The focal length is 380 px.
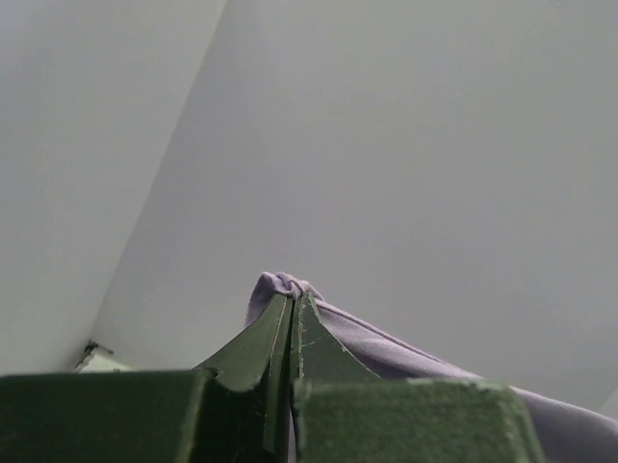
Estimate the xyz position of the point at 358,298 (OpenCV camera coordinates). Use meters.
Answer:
(0.098, 0.144, 0.848)

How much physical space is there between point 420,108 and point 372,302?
424 millimetres

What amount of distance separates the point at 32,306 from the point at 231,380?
620mm

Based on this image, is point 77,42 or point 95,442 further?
point 77,42

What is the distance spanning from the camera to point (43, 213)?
0.460 metres

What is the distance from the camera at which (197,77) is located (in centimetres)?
71.8

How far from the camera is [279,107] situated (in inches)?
28.88

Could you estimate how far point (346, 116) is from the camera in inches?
29.08

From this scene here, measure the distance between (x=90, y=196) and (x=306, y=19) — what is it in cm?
48.6

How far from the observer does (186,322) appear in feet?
2.816

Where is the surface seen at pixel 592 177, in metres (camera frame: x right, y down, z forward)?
(0.580, -0.119, 0.778)

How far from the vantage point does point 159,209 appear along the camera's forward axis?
787 millimetres

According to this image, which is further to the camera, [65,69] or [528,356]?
[528,356]

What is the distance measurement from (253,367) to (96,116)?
0.516 m

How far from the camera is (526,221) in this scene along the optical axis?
803mm

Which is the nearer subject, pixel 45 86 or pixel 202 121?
pixel 45 86

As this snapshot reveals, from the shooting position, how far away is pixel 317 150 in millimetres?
757
